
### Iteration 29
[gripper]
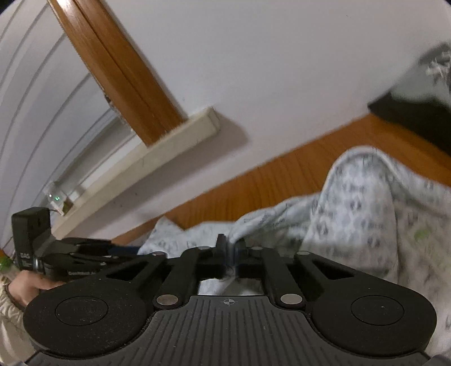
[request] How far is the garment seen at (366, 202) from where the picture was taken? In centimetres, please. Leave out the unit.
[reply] 13.0

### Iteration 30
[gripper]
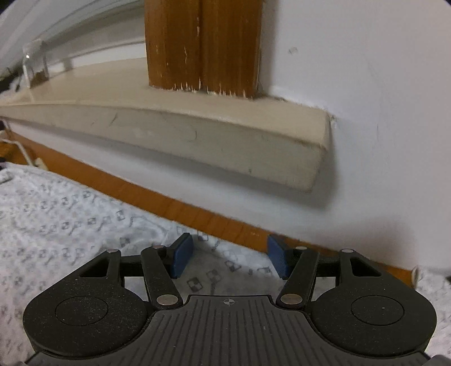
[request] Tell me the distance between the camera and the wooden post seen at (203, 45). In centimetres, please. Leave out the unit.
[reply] 9.2
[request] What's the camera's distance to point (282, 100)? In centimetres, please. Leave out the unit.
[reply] 10.3
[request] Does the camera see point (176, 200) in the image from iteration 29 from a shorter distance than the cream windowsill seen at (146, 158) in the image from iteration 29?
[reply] no
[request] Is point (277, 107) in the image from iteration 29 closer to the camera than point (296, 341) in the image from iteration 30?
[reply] no
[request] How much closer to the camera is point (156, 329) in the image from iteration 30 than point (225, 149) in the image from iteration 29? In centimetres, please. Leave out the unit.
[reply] 25.1
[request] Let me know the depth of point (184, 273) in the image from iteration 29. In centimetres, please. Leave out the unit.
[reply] 7.4
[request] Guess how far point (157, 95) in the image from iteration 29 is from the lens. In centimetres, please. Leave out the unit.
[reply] 24.4
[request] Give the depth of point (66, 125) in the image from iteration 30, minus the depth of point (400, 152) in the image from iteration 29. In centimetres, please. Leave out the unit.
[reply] -3.3
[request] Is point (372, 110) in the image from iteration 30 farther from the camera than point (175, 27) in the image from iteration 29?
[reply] no
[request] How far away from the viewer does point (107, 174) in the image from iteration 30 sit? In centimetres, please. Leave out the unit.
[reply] 22.6
